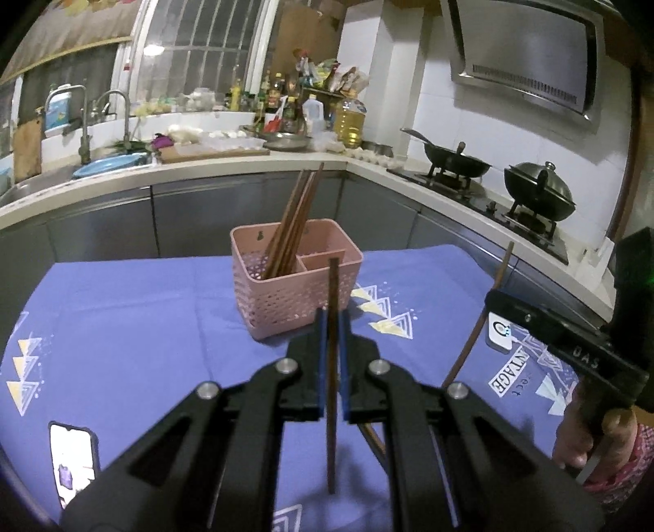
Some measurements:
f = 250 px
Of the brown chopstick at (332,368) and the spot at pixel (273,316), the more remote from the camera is the spot at pixel (273,316).
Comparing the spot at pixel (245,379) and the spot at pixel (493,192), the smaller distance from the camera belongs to the spot at pixel (245,379).
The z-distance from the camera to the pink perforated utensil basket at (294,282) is 281 millimetres.
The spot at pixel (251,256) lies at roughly 332 millimetres from the camera.
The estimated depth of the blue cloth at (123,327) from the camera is 250 millimetres.
